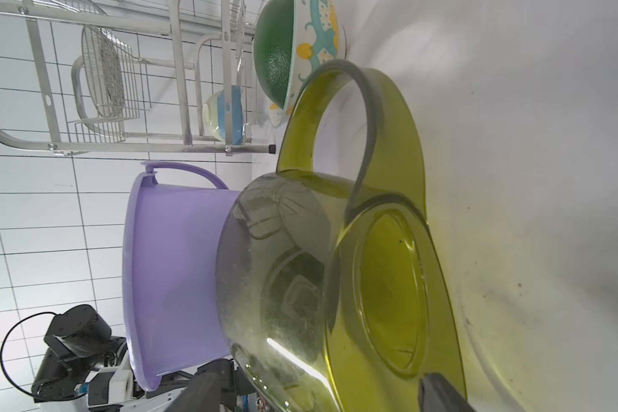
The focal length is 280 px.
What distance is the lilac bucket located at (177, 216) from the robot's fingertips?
roughly 20.8 cm
